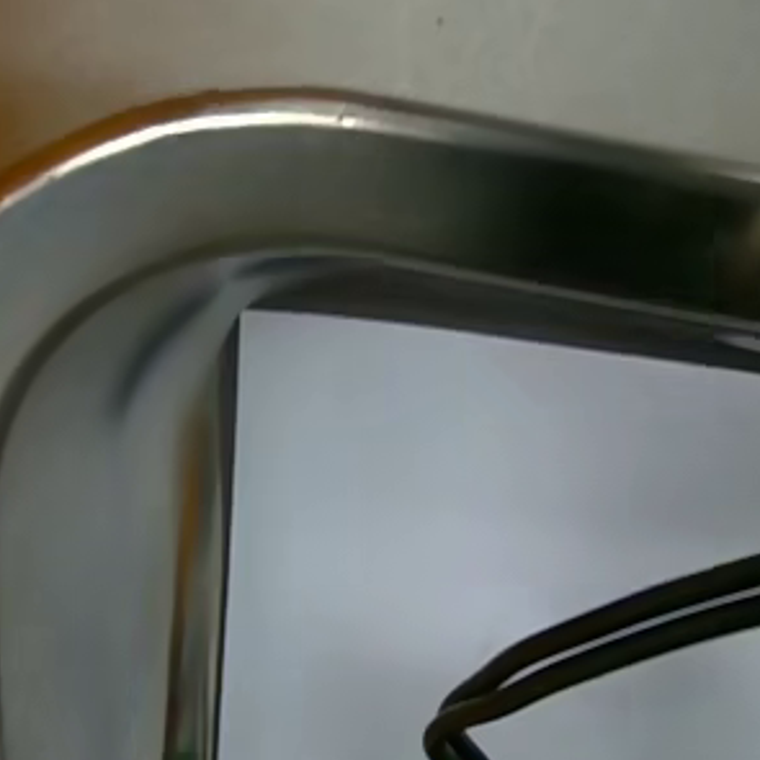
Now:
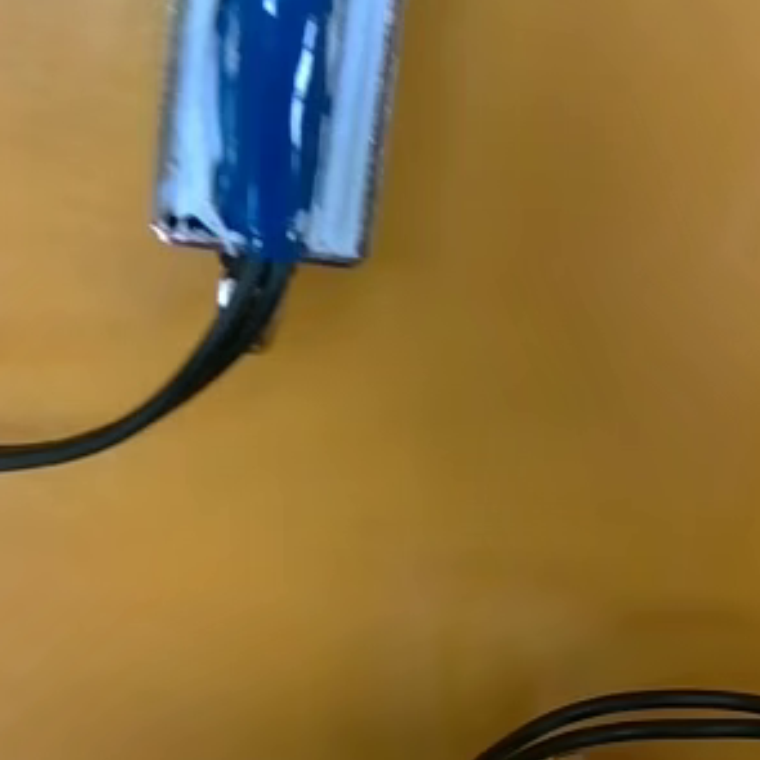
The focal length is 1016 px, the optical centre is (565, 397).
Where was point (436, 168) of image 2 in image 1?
out of view
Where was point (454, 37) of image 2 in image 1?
out of view
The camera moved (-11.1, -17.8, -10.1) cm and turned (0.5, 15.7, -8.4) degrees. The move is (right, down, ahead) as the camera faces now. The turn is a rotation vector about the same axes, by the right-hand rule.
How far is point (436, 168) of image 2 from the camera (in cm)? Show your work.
Same point in image 1: out of view, so can't triangulate
Depth by eye ≈ 9.0 cm
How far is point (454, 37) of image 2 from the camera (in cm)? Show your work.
Same point in image 1: out of view, so can't triangulate
Depth by eye ≈ 8.6 cm
